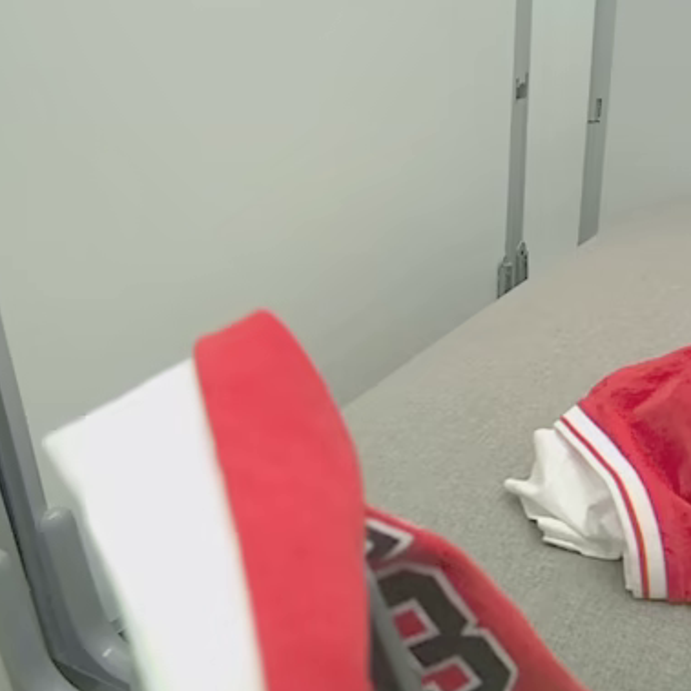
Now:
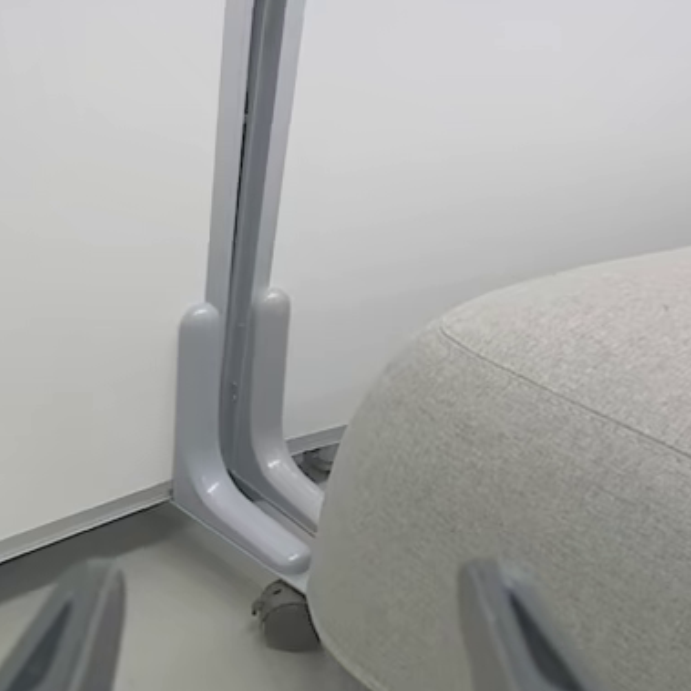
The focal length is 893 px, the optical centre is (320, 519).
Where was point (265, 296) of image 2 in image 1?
[47, 518]
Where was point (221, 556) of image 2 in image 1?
out of view
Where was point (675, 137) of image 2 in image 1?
[384, 225]
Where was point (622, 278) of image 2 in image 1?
hidden
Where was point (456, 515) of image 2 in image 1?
out of view
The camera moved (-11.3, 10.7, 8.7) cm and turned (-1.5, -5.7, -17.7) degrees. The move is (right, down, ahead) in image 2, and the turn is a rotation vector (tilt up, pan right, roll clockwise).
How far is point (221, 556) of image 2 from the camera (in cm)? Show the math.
Same point in image 1: out of view, so can't triangulate
Estimated depth ≈ 85.3 cm
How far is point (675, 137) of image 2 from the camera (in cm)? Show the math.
Same point in image 1: (384, 225)
Lens distortion: small
With the camera's turn undone = (384, 225) rotated by (1.5, 5.7, 17.7) degrees = (567, 242)
Shift in x = 567 - 675 = -108 px
Pixels from centre = 567 - 320 = 247 px
Depth = (focal length · move right - pixels from centre · move ahead) / shift = (893 · (-11.3) - 247 · 8.7) / (-108) = (-10090.9 - 2148.9) / (-108) = -12239.8 / (-108) = 113.3 cm
